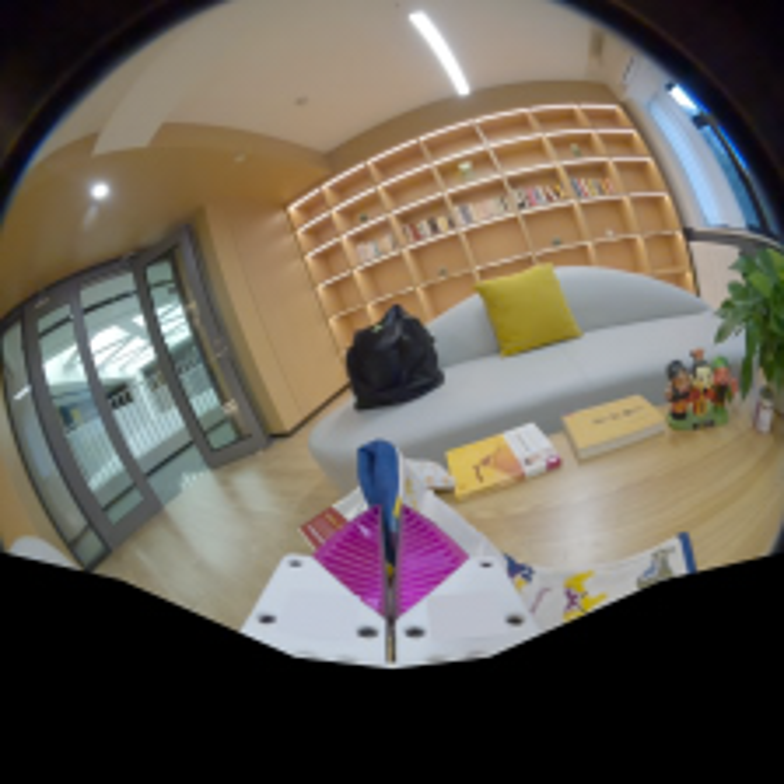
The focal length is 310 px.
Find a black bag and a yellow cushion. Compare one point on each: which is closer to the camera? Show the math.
Black bag: pixel (393, 362), depth ≈ 112.7 cm
Yellow cushion: pixel (530, 309), depth ≈ 124.2 cm
Depths: 112.7 < 124.2
Answer: black bag
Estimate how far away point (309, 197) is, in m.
2.672
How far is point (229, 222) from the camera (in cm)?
208.2
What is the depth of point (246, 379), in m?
2.384
